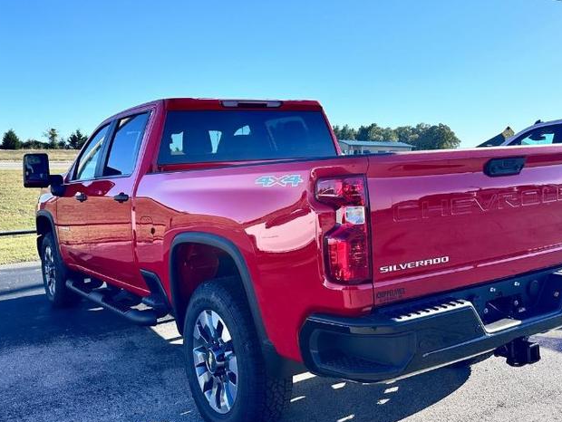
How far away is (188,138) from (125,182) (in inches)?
22.9

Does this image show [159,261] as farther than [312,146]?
No

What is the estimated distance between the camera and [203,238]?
10.5 ft

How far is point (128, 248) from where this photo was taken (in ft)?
14.2

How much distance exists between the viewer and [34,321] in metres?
5.89

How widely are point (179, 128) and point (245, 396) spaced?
7.09 ft

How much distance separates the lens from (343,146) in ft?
18.1

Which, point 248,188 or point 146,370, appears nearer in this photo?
point 248,188

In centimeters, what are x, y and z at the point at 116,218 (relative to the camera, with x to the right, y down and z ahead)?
(-128, 6, 449)

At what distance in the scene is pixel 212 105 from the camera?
446 cm

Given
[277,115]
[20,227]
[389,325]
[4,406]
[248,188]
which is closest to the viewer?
[389,325]

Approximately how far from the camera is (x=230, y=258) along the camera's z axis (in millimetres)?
3367

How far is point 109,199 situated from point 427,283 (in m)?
2.83

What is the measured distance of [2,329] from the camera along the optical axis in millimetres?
5629

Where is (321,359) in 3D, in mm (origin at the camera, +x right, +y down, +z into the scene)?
(181, 658, 2578)

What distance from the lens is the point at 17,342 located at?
17.0 ft

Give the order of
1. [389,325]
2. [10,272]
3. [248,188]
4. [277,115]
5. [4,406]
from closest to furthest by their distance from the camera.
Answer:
[389,325] < [248,188] < [4,406] < [277,115] < [10,272]

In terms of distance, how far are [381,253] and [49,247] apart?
4.91 metres

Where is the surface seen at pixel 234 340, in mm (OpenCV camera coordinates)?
(-243, 671, 3018)

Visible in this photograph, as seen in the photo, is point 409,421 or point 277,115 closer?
point 409,421

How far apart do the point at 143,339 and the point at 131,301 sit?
501mm

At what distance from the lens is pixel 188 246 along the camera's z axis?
3.56 m

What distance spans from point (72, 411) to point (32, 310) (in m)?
3.09
